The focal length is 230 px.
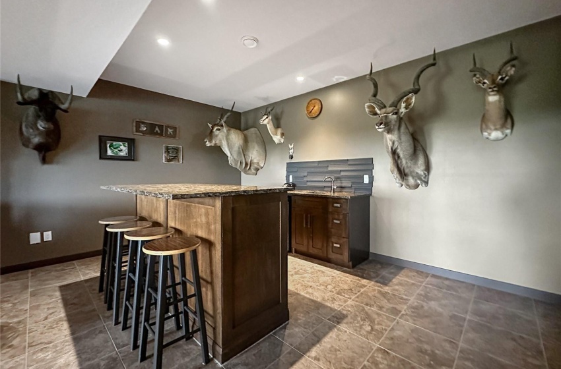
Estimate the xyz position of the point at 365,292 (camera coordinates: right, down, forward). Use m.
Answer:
(0.89, 1.13, 2.44)

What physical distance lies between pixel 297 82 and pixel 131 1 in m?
2.53

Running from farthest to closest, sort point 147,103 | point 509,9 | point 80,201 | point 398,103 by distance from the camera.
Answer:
point 147,103 → point 80,201 → point 398,103 → point 509,9

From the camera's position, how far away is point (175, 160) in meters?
4.40

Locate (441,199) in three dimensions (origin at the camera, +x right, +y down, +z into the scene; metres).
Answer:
(1.96, 0.19, 2.84)

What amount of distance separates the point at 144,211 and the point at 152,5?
6.49 feet

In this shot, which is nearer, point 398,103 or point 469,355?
point 469,355

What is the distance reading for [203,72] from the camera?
10.9ft

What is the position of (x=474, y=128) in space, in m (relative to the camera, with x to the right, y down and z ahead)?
(2.16, -0.62, 2.60)

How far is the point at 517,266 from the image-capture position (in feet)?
7.89

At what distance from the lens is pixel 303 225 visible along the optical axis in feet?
11.5

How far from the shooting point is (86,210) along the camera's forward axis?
11.5ft

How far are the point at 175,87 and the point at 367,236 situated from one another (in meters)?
3.87

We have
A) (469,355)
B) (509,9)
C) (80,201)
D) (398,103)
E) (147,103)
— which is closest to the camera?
(469,355)

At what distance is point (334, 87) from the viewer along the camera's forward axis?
3.78 meters

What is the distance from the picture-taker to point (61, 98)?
3260 mm

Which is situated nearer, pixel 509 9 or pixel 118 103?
pixel 509 9

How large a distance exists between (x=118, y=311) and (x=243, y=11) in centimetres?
280

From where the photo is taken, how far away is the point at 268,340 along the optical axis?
1.71 m

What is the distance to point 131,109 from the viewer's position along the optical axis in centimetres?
386

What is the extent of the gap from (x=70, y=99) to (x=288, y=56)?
2691 mm

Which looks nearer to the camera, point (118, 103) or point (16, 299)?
point (16, 299)

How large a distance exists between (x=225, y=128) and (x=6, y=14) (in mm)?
2850
